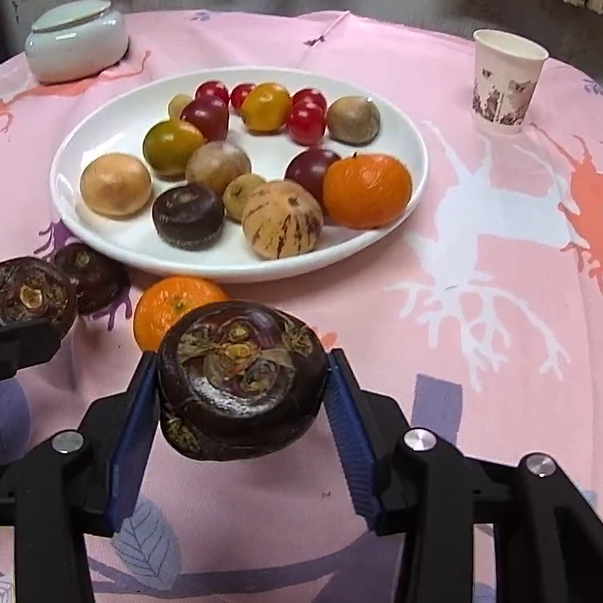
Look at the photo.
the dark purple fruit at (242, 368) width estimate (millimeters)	43
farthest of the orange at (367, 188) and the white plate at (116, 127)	white plate
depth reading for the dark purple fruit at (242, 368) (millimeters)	103
